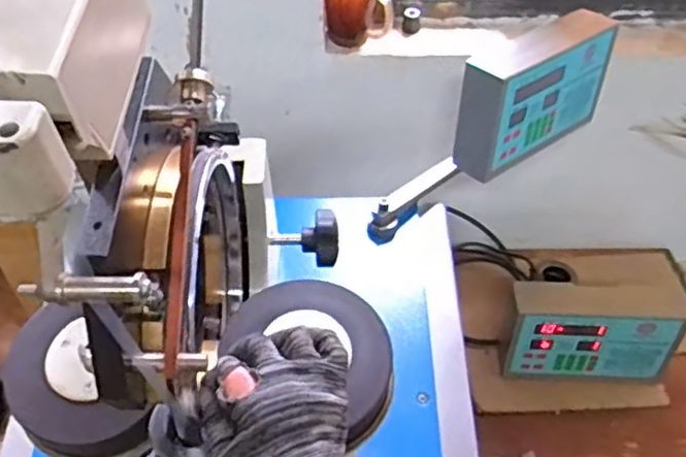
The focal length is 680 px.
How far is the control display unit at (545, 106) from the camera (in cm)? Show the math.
Endpoints: (455, 134), (616, 38)
Real size: about 24.0 cm
Apparent size = sqrt((616 - 455)^2 + (134 - 38)^2) = 187 px
Distance = focal length * real size / apparent size = 680 * 24.0 / 187 = 87.3 cm
